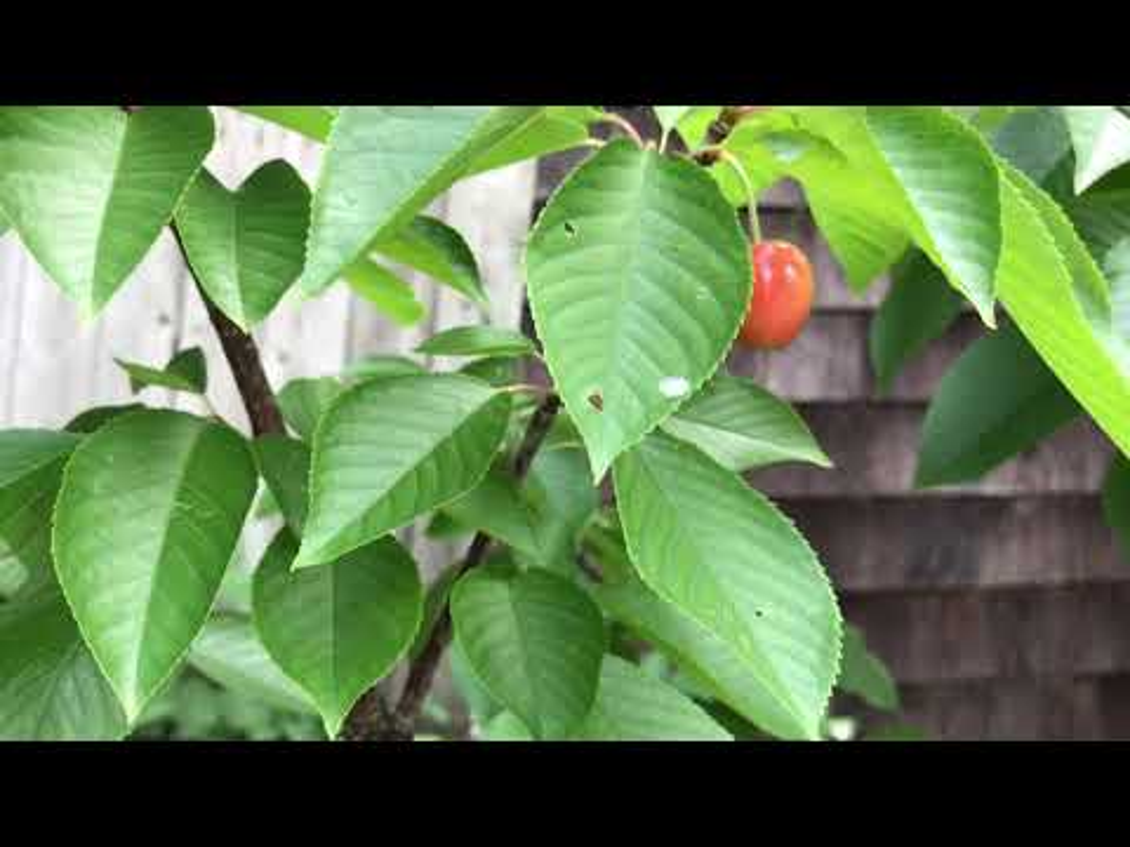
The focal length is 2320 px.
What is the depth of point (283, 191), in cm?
49.8
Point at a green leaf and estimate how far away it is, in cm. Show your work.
Location: (634, 292)
Edge pixels: (601, 476), (653, 151)
Apparent size = sqrt((653 - 601)**2 + (476 - 151)**2) = 329 px
Physical size ~ 6.1 cm
Distance = focal length * physical size / apparent size = 2320 * 6.1 / 329 = 43.0 cm
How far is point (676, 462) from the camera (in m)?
0.479
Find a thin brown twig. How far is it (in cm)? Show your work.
Location: (443, 622)
Edge pixels: (382, 739), (556, 396)
Apparent size = sqrt((556 - 382)**2 + (739 - 396)**2) = 385 px
Physical size ~ 9.1 cm
Distance = focal length * physical size / apparent size = 2320 * 9.1 / 385 = 54.8 cm
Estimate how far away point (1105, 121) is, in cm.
49.7
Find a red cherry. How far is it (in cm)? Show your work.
Location: (778, 297)
Edge pixels: (768, 349), (787, 243)
Apparent size = sqrt((787 - 768)**2 + (349 - 243)**2) = 108 px
Physical size ~ 2.6 cm
Distance = focal length * physical size / apparent size = 2320 * 2.6 / 108 = 55.9 cm
